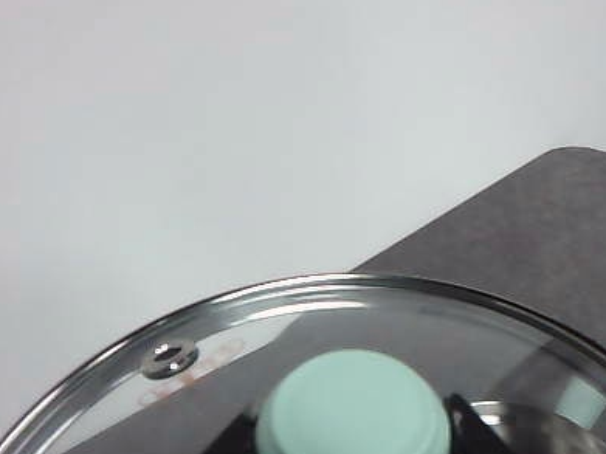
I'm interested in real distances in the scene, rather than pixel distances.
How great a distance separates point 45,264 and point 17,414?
5.86 inches

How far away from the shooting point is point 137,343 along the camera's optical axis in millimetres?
174

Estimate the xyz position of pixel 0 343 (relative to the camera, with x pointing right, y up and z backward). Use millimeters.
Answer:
(-259, -101, -627)

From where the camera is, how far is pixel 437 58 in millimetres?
840

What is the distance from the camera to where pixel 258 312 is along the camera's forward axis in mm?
181

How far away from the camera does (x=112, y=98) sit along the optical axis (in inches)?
24.12

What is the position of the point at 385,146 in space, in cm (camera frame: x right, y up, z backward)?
(9.8, 9.6, -83.9)

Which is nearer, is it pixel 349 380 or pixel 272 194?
pixel 349 380

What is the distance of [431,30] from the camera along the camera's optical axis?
817mm

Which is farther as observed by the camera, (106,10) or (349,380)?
(106,10)

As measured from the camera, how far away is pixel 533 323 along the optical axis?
0.174 m

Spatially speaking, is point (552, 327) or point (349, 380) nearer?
point (349, 380)

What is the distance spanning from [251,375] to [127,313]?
554 millimetres

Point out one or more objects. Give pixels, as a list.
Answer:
- glass lid (143, 417)

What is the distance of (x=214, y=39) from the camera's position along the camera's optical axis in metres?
0.652

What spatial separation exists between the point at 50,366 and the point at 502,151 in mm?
656

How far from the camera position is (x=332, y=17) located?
2.375 feet

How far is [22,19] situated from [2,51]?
0.094 feet
